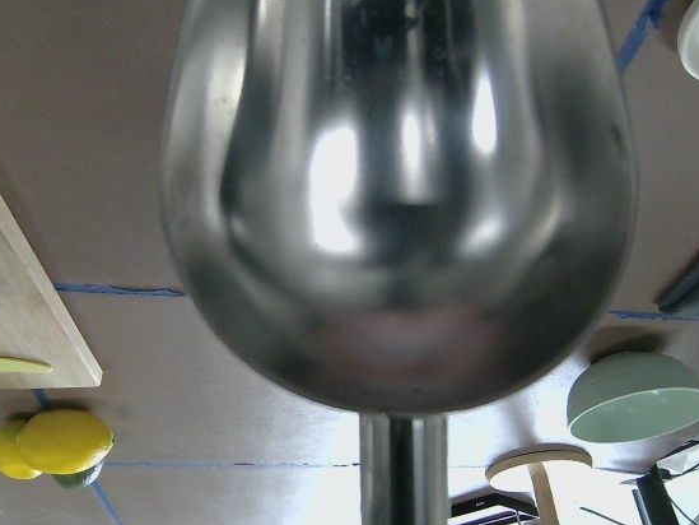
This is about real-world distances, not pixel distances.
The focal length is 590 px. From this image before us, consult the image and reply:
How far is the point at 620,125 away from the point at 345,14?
6.3 centimetres

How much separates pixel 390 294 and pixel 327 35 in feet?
0.142

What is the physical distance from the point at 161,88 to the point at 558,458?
71.0 centimetres

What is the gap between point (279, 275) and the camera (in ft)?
0.325

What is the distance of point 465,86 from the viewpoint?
0.096 m

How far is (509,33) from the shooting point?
10.0 centimetres

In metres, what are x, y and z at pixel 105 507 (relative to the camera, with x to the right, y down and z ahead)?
(-0.382, 0.383, 0.912)

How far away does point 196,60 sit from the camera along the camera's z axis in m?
0.104

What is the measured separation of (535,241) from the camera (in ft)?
0.334

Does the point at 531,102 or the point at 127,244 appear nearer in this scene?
the point at 531,102

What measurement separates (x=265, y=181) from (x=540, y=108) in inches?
1.91

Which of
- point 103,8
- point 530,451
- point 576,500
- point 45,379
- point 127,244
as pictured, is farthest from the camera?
point 576,500

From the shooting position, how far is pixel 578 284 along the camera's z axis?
0.106m

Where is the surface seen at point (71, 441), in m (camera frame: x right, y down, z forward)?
(-0.279, 0.180, 0.589)

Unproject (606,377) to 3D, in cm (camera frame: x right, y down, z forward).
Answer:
(23.9, 10.7, 54.7)

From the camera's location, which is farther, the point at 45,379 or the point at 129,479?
the point at 129,479

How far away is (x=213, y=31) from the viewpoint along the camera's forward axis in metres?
0.102

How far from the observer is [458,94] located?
0.096 metres

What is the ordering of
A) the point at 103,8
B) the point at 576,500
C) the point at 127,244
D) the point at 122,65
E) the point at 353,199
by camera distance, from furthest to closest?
the point at 576,500 > the point at 127,244 > the point at 122,65 > the point at 103,8 > the point at 353,199

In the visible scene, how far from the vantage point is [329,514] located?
1.009 meters

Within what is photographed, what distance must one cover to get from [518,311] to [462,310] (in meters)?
0.011

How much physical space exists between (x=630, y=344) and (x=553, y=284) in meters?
0.525

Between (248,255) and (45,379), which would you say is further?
(45,379)
